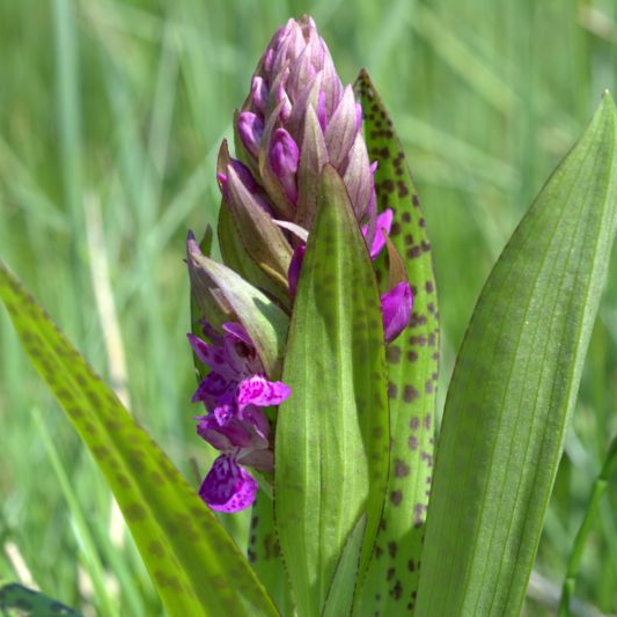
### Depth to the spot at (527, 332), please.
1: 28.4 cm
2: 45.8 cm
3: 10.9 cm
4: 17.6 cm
4

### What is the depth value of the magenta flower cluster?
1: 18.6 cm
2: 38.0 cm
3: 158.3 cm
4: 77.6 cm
1

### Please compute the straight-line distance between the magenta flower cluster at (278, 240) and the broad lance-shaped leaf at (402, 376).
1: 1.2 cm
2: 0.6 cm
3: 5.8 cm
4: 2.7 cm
4

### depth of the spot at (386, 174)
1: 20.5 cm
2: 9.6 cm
1

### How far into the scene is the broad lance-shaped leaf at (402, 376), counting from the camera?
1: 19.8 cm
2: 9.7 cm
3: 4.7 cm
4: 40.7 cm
1

